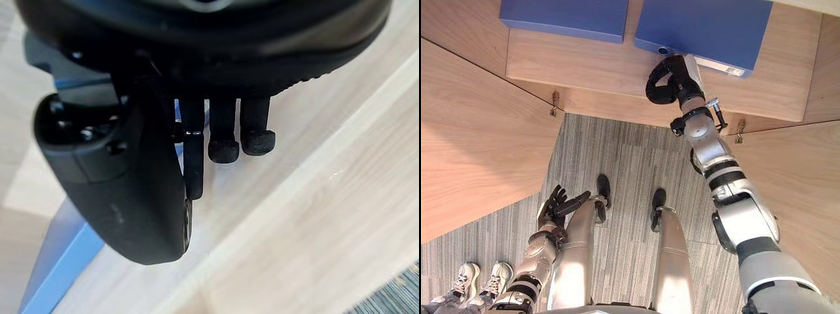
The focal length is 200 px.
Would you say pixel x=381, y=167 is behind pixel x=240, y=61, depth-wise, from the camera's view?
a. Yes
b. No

a.

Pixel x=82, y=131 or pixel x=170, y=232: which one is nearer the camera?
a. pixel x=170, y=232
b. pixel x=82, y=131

b.

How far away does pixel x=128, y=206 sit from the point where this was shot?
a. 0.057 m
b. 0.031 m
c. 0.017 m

a.

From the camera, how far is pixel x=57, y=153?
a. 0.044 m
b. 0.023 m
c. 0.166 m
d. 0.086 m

a.

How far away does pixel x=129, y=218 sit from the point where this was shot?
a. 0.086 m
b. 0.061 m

b.

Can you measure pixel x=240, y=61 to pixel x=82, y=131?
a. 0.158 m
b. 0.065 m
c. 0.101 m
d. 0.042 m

d.

